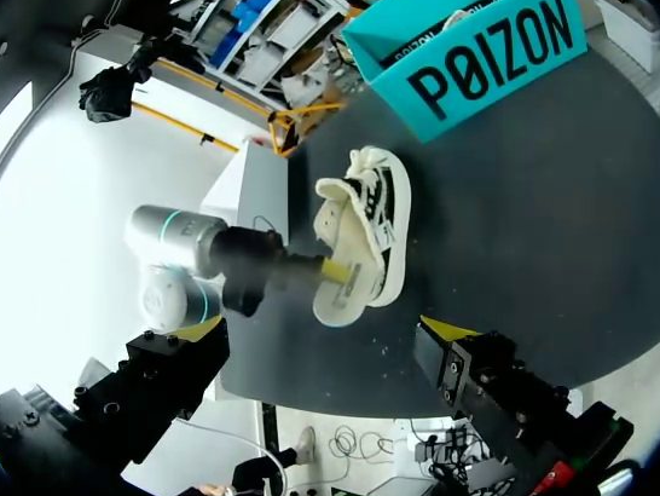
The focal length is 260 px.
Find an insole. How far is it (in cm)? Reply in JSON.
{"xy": [339, 303], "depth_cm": 30.7}
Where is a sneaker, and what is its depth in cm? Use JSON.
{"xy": [376, 182], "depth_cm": 36.1}
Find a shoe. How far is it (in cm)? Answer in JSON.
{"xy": [306, 444], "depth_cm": 122.0}
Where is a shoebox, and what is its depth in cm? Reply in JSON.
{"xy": [438, 71], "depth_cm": 26.7}
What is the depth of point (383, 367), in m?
0.328
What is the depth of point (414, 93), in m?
0.304
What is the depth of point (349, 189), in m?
0.318
